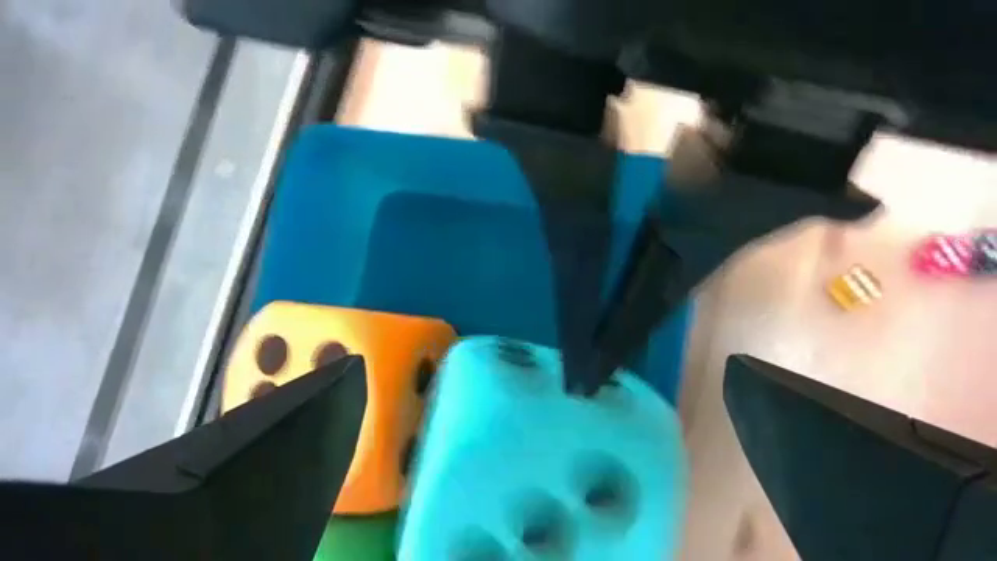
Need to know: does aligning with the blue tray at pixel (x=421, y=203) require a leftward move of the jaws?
yes

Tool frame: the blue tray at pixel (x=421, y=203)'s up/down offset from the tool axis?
The blue tray at pixel (x=421, y=203) is 0.2 centimeters up.

